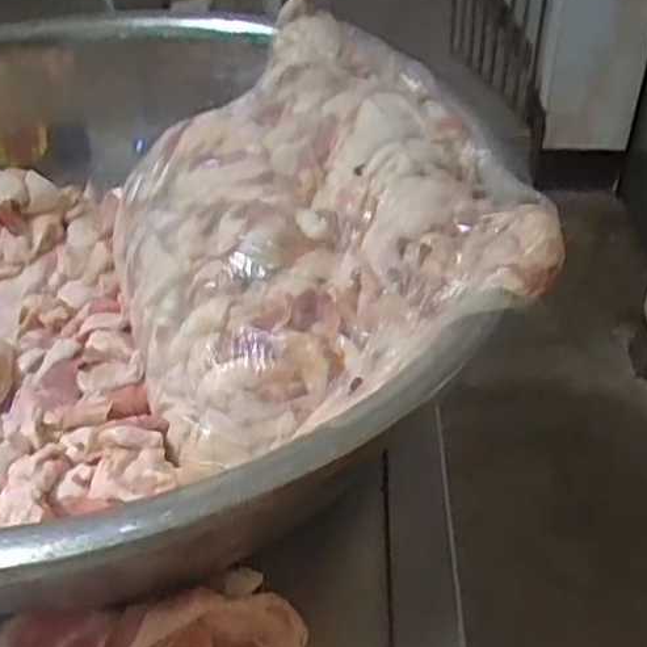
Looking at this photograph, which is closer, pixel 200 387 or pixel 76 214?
pixel 200 387

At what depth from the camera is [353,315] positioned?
585 mm

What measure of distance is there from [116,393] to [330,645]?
0.907 feet

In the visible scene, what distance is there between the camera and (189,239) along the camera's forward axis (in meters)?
0.657

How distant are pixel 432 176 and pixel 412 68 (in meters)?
0.195

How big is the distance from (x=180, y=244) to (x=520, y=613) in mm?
1124

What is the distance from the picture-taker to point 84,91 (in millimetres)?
807

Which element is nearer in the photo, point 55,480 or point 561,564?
point 55,480

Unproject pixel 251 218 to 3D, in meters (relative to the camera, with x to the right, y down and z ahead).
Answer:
(-0.059, -0.086, 0.631)

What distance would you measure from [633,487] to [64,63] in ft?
4.303

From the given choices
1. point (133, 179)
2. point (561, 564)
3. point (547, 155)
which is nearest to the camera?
point (133, 179)

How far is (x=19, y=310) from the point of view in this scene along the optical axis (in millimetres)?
802

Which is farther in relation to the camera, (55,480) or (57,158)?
(57,158)

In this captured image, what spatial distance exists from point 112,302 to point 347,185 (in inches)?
11.85

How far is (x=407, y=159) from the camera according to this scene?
25.71 inches

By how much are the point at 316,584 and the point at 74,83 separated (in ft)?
1.833

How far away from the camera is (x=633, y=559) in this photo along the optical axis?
1490mm

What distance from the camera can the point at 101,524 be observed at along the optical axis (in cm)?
38.8

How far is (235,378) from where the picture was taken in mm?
571

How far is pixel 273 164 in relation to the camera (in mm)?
692

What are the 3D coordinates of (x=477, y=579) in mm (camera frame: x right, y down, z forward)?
(298, 497, 1470)

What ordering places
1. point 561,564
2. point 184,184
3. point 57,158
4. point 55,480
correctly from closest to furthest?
1. point 55,480
2. point 184,184
3. point 57,158
4. point 561,564

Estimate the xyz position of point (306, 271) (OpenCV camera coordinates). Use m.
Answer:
(-0.013, -0.041, 0.609)
